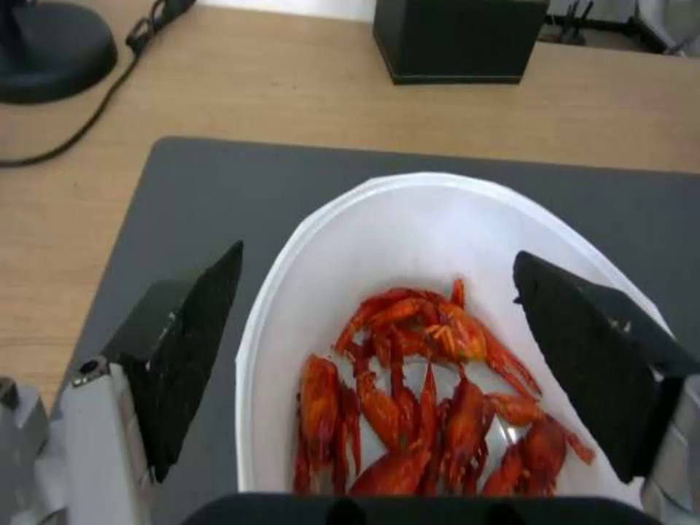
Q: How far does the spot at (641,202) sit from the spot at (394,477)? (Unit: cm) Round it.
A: roughly 42 cm
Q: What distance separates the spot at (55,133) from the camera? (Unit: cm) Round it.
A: Close to 37 cm.
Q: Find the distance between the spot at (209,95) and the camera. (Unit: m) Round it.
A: 0.44 m.
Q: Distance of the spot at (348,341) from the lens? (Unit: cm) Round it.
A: 25 cm, roughly.
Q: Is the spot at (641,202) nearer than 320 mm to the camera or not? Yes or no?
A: No
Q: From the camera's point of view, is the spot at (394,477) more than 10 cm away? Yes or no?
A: Yes
